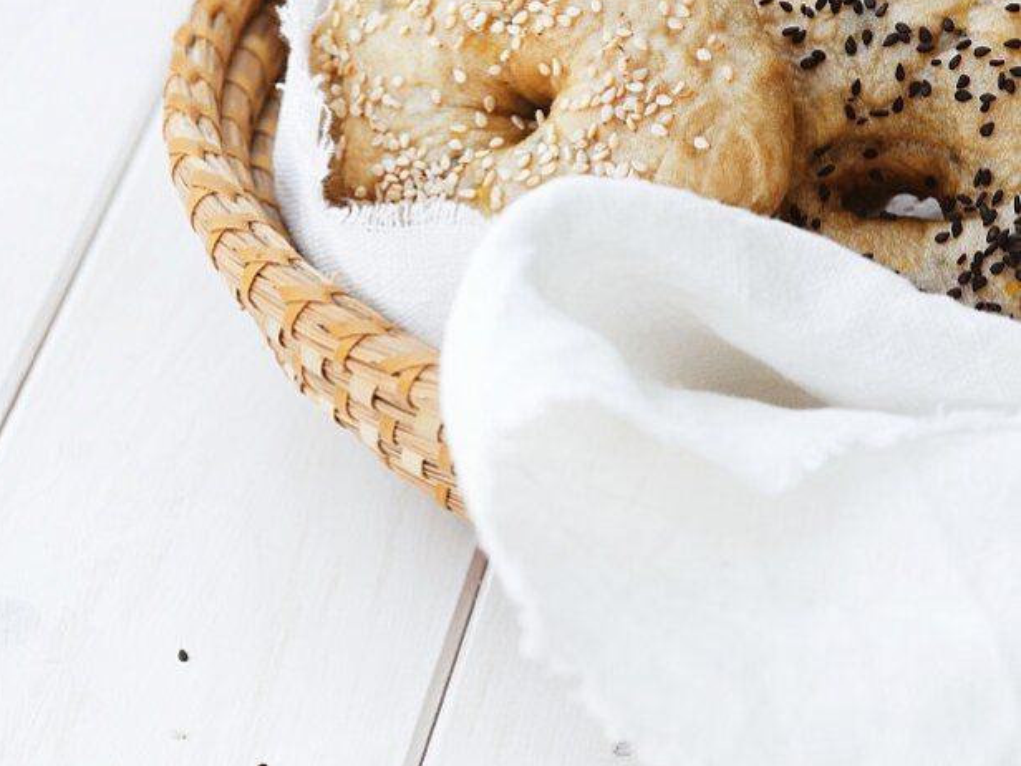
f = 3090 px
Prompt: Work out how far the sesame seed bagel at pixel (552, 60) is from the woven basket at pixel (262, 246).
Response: 76 millimeters

